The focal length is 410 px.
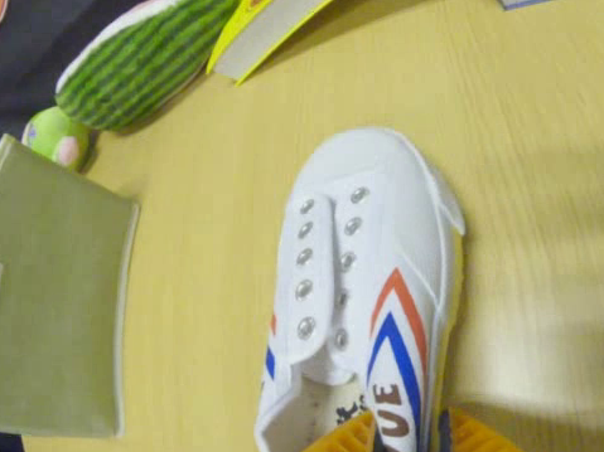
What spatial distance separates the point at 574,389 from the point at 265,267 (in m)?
0.198

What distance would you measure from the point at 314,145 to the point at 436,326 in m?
0.189

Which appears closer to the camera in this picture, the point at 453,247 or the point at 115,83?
the point at 453,247

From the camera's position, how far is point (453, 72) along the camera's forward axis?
23.8 cm

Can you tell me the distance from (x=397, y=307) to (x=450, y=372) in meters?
0.062

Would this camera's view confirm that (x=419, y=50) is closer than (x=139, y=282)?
Yes

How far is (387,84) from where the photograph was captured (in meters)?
0.270

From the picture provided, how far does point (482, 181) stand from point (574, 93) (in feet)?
0.279

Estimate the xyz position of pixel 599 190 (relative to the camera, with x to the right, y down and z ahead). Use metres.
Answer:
(0.139, -0.022, 0.155)

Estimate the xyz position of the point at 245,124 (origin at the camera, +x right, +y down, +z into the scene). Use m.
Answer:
(-0.056, -0.106, 0.362)

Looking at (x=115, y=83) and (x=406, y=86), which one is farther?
(x=115, y=83)

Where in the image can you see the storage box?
[34,302]

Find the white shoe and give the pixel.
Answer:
(363,283)

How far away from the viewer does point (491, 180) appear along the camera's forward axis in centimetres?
19.3

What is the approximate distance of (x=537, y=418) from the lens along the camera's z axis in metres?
0.134

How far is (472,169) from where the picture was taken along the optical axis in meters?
0.203

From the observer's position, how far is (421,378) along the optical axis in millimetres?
127

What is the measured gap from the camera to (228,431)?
23.4 centimetres

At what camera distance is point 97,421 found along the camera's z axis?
304 millimetres
